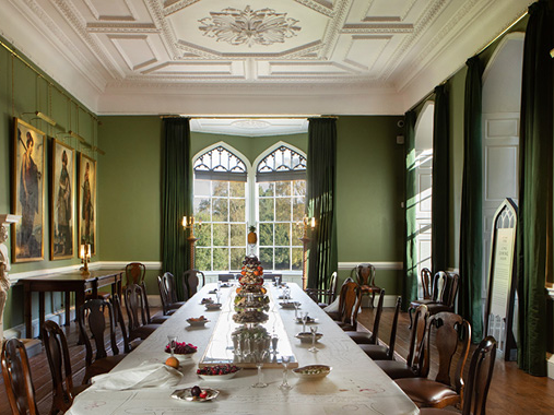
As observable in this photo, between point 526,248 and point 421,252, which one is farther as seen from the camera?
point 421,252

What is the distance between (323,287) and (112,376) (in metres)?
8.23

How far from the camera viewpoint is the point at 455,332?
10.5 feet

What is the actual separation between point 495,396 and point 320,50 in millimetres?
6135

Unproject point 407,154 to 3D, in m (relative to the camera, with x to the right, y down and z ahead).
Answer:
(2.67, -1.09, 10.29)

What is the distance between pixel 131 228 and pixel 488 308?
275 inches

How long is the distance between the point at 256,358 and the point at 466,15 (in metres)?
6.06

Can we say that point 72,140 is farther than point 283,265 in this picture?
No

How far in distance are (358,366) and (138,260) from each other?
816cm

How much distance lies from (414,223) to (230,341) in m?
7.45

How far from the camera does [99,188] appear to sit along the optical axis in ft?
33.6

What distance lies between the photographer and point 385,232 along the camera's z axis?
10.6 meters

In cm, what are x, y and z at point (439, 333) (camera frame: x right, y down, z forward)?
(106, 82, 326)

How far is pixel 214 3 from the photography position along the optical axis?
672 cm

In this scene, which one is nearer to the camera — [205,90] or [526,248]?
[526,248]

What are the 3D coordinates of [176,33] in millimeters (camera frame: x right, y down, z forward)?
(-1598, -2764, 7709)

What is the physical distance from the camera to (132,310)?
4.80 m

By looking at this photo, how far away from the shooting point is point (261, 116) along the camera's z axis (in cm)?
1056

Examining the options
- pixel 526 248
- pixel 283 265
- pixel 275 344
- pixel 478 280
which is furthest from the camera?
pixel 283 265

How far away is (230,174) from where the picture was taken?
42.8 feet

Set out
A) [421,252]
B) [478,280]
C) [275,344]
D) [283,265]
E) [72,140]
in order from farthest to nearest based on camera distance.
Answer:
[283,265], [421,252], [72,140], [478,280], [275,344]

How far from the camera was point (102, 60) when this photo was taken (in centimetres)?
867

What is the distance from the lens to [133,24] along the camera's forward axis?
23.7 feet
